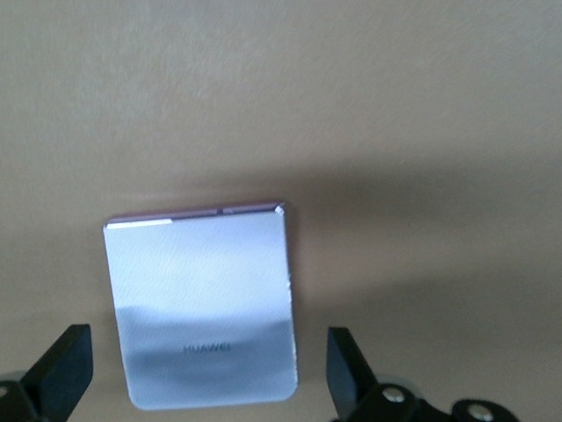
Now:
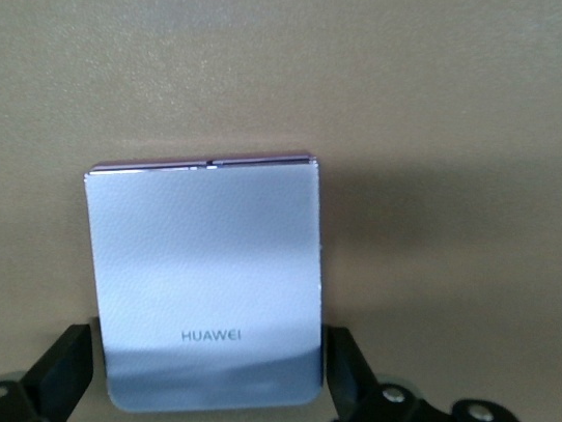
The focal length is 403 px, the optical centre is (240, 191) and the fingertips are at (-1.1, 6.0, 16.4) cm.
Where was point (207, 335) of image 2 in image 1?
[203, 347]
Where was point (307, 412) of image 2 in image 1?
[292, 406]
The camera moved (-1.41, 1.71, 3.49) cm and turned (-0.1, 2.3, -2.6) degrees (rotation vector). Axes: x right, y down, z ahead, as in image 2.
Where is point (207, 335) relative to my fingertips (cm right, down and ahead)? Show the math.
In image 1: (203, 347)
Lens distortion: small
Corrected for the turn = (203, 347) rotated by (0.1, -2.3, 2.6) degrees = (180, 345)
Disparity in x = 180 - 207 = -27 px
Pixels from centre = 180 - 240 = -60 px
Depth = (focal length · move right - pixels from centre · move ahead) / disparity = (403 · (-1.41) - (-60) · 3.49) / (-27) = (-568.23 - (-209.4)) / (-27) = -358.83 / (-27) = 13.3 cm
Right of the camera = (x - centre x) · depth / focal length = (207 - 240) · 13.3 / 403 = -1.1 cm
Down from the camera = (y - centre y) · depth / focal length = (335 - 191) · 13.3 / 403 = 4.8 cm
Offset = (right, down, depth) - fingertips = (-1.1, 4.8, 13.3) - (-1.1, 6.0, 16.4) = (0.0, -1.2, -3.1) cm
Between the fingers? maybe
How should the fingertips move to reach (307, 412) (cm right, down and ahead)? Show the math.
In image 1: (292, 406)
Lens distortion: small
Corrected for the turn = (292, 406) rotated by (0.1, -2.3, 2.6) degrees = (266, 406)
Disparity in x = 266 - 307 = -41 px
Pixels from centre = 266 - 240 = 26 px
Depth = (focal length · move right - pixels from centre · move ahead) / disparity = (403 · (-1.41) - 26 · 3.49) / (-41) = (-568.23 - 90.74) / (-41) = -658.97 / (-41) = 16.1 cm
Right of the camera = (x - centre x) · depth / focal length = (307 - 240) · 16.1 / 403 = 2.7 cm
Down from the camera = (y - centre y) · depth / focal length = (412 - 191) · 16.1 / 403 = 8.8 cm
Offset = (right, down, depth) - fingertips = (2.7, 8.8, 16.1) - (-1.1, 6.0, 16.4) = (3.8, 2.8, -0.3) cm
Between the fingers? no
